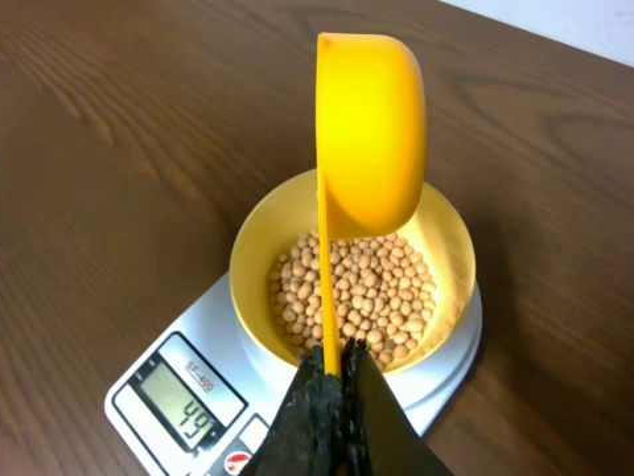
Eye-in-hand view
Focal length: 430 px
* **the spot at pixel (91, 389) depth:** 11 inches
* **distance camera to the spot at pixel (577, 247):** 11 inches
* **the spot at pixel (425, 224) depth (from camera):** 9 inches
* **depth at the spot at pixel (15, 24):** 21 inches
